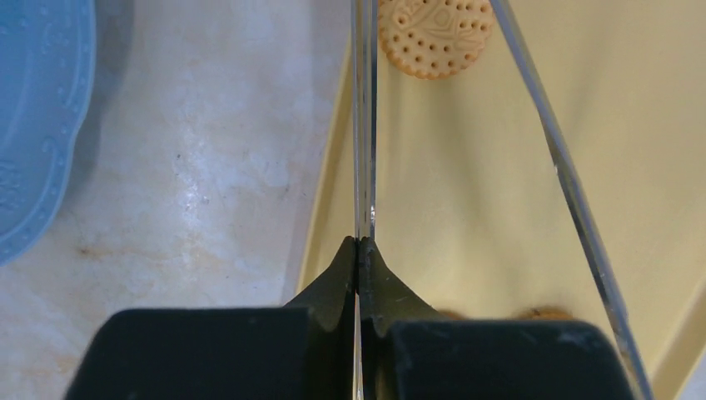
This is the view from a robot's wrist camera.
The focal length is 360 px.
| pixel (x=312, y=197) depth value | 17.4cm |
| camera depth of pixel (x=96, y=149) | 16.5cm |
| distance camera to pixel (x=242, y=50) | 15.4cm |
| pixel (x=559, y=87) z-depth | 16.0cm |
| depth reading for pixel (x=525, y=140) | 16.7cm |
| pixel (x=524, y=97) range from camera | 16.1cm |
